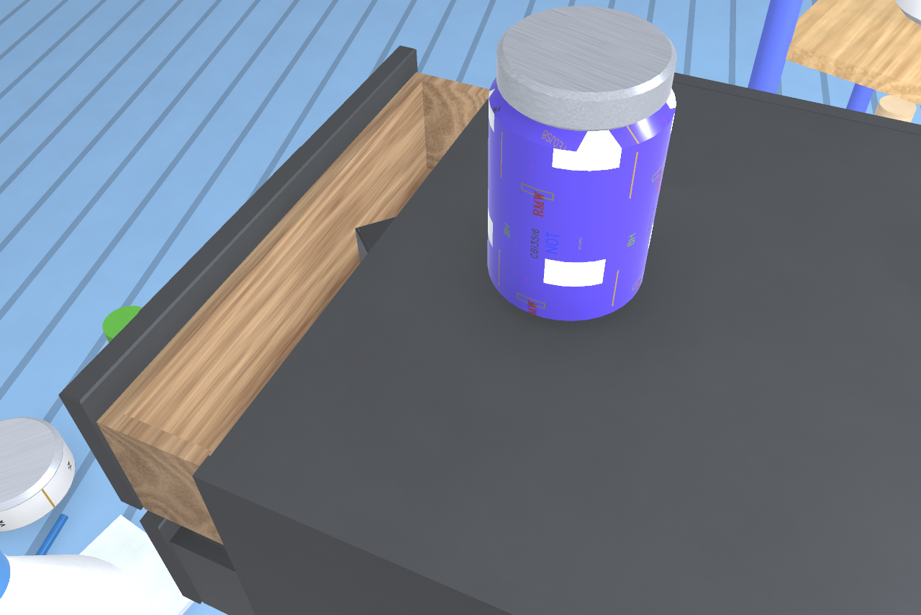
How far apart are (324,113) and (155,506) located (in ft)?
2.247

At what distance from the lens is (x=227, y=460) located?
1.015ft

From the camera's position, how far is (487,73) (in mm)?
1056

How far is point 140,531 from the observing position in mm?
623

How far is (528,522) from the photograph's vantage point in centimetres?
29.0

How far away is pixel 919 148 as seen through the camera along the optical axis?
43.1 cm

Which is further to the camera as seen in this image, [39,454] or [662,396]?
[39,454]

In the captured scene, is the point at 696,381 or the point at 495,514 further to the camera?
the point at 696,381

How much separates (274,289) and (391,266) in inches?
3.67

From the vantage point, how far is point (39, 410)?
70.8 cm

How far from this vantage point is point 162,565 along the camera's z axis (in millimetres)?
603

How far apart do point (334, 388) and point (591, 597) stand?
0.125 m

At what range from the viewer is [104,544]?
616mm

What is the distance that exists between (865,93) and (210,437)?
714 millimetres

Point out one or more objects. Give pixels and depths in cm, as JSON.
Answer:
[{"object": "jar", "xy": [576, 158], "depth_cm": 28.7}]

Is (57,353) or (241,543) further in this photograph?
(57,353)

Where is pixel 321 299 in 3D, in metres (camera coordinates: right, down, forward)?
(-0.081, -0.004, 0.497)

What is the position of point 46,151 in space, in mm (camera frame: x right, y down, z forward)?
(-469, -177, 960)
